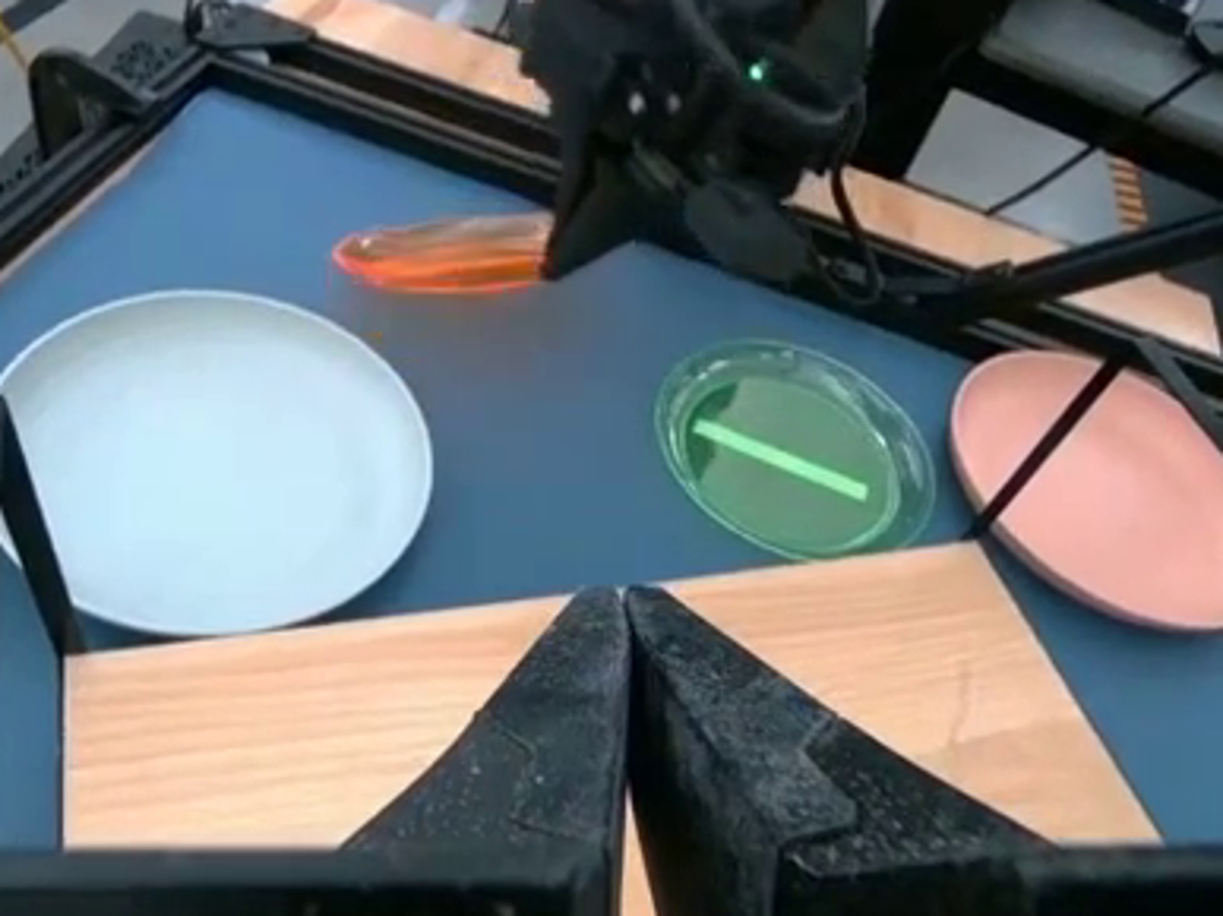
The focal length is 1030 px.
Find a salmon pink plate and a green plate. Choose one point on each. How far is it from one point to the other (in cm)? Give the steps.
Salmon pink plate: pixel (1142, 525), depth ~ 57.7 cm
Green plate: pixel (791, 443), depth ~ 56.7 cm
Offset in the image plane ~ 20.7 cm
Depth offset = 57.7 - 56.7 = 1.0 cm
Straight-line distance = sqrt(offset in the image plane**2 + depth offset**2) = sqrt(20.7**2 + 1.0**2) = 20.7 cm
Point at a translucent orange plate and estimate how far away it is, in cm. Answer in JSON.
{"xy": [466, 254], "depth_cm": 60.4}
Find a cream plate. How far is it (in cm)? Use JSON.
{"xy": [222, 427], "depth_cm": 48.4}
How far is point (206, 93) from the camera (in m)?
0.660
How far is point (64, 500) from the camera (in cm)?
43.6
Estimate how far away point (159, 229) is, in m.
0.573
